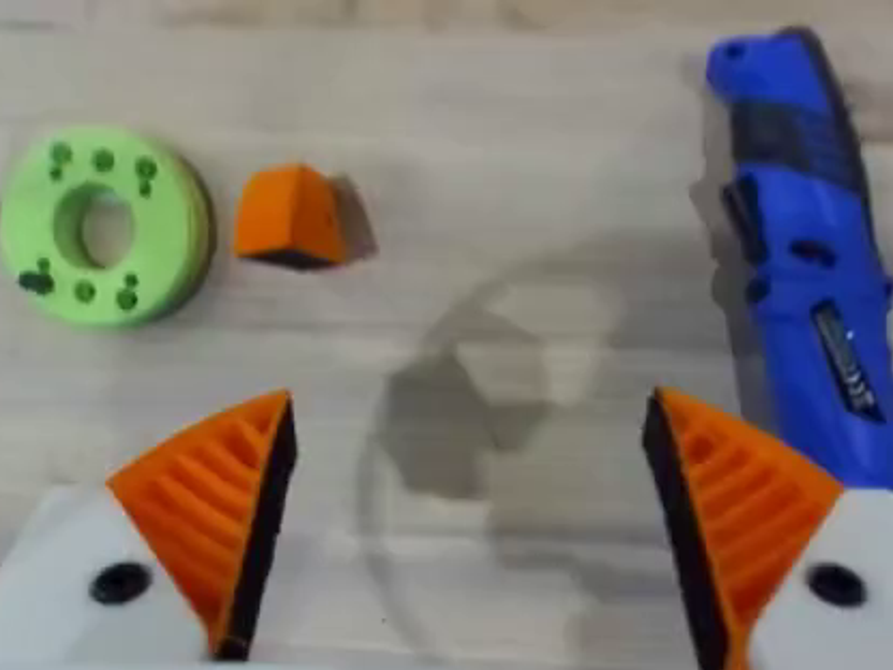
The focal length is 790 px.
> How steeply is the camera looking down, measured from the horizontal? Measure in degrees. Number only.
85
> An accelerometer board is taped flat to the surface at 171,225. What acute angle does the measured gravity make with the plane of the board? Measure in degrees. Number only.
88
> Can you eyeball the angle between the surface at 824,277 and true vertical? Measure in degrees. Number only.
81
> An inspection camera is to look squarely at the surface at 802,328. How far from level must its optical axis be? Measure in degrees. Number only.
63
